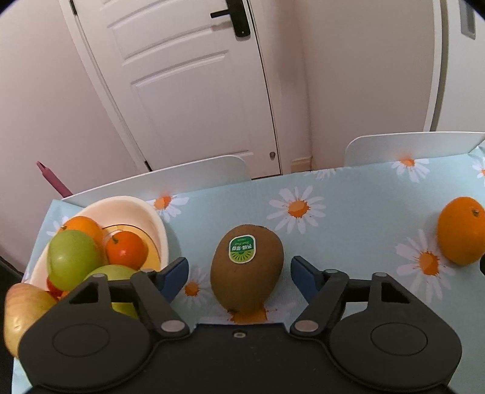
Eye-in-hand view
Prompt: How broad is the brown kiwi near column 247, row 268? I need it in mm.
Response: Approximately 46 millimetres.

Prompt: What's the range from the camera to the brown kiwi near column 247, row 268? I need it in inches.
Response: Approximately 5.4 inches.

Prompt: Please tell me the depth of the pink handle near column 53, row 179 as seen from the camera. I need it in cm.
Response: Approximately 33.7 centimetres.

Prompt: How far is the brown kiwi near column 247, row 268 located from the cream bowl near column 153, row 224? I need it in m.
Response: Approximately 0.096 metres.

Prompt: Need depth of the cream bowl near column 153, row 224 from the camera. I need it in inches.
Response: Approximately 7.3 inches.

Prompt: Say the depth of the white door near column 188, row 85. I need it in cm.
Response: Approximately 92.6 centimetres.

